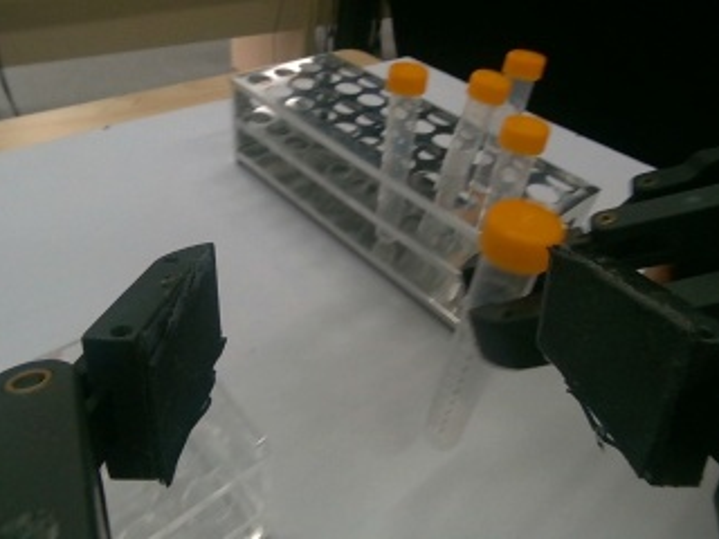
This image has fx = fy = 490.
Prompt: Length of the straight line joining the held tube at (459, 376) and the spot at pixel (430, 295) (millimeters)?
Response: Close to 118 mm.

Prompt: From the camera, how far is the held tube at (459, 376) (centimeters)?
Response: Looks like 17.9 cm.

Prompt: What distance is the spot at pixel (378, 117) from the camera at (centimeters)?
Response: Close to 32.8 cm.

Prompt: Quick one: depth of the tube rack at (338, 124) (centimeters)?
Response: It's about 31.6 cm away.

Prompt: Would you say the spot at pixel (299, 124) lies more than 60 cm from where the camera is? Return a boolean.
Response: false

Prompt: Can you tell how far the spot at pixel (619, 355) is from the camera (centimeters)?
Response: That's 8.2 cm.

